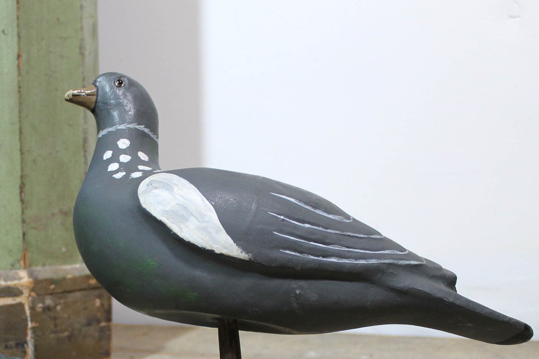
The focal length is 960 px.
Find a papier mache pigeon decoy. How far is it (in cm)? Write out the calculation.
Position in the image: (244, 242)
Edge pixels: (85, 181), (526, 340)
Span in the image = sqrt((526 - 85)^2 + (340 - 181)^2) = 469 px
Real span ≈ 34.5 cm
Depth = focal length * real span / span in the image = 960 * 34.5 / 469 = 70.6 cm
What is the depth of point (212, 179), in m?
0.71
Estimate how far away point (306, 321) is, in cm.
71.3
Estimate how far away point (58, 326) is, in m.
1.03
